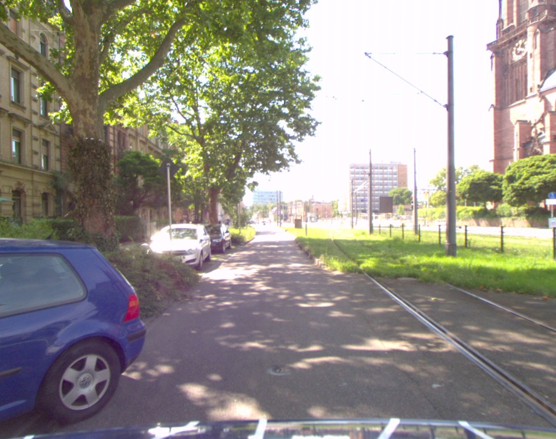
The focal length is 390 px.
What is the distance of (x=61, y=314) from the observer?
9.69 ft

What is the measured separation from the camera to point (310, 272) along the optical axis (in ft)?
40.1

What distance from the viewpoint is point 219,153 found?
22.0 meters

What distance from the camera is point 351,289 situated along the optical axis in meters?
9.28

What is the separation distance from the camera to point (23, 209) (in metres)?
24.4

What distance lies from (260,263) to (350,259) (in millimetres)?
3459

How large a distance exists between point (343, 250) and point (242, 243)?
8815 millimetres

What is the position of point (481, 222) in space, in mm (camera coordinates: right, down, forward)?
(28442, 423, 55804)

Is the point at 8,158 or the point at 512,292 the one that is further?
the point at 8,158

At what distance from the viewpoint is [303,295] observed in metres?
8.59

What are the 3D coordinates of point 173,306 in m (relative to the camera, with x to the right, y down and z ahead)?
(-1.96, 1.63, 7.24)

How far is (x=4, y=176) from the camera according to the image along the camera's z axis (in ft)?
73.7

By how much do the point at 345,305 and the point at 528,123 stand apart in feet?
217

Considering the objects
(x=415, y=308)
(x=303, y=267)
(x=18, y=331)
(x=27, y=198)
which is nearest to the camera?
(x=18, y=331)

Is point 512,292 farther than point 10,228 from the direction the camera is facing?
No

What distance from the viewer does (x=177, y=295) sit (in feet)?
26.9

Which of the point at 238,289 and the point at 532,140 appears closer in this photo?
the point at 238,289

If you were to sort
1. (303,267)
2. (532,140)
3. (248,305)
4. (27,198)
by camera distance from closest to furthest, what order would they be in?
(248,305) < (303,267) < (27,198) < (532,140)

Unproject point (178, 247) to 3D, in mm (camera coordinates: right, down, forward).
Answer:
(-3249, 913, 12558)

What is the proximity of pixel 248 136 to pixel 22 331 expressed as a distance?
23166 millimetres

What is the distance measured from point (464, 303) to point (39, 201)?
88.7ft

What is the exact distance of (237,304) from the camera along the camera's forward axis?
25.7 ft

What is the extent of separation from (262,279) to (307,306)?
3482 millimetres
